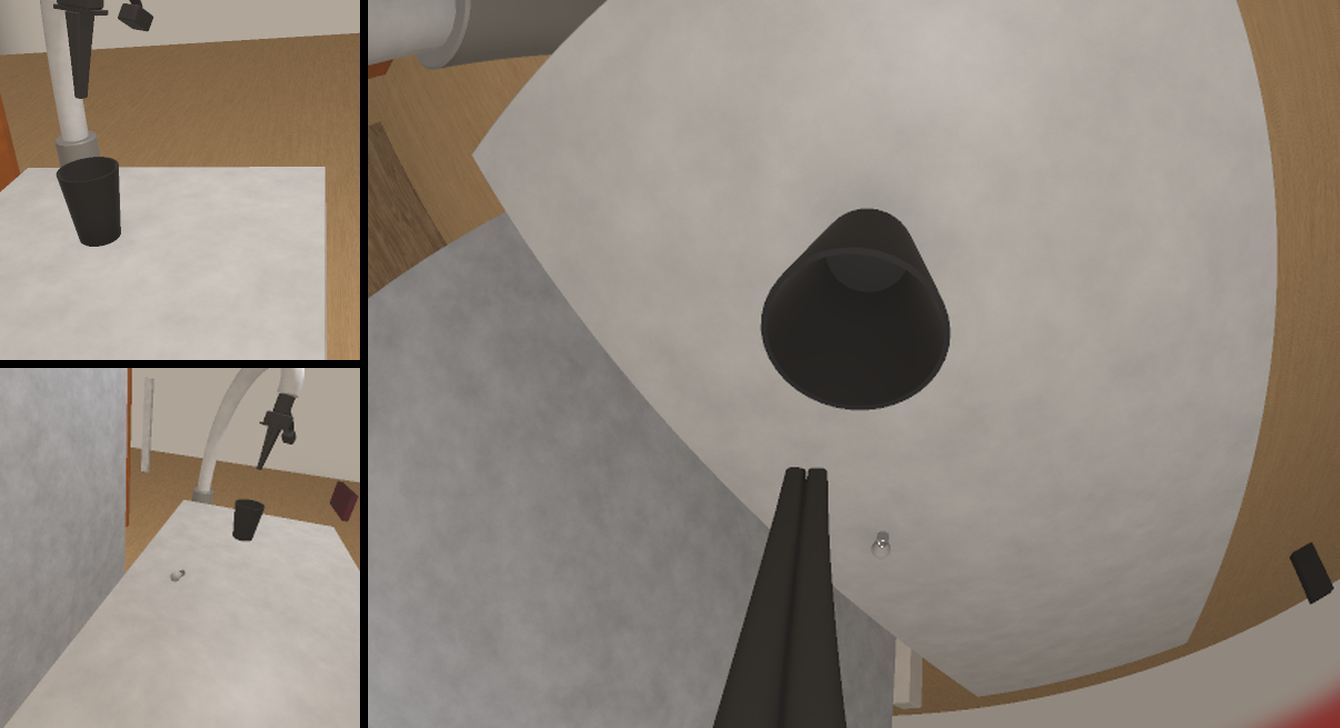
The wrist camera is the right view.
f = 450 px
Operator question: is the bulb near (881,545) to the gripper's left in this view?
no
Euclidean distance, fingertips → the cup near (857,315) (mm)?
183 mm
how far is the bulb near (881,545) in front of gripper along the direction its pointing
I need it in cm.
23.2 cm
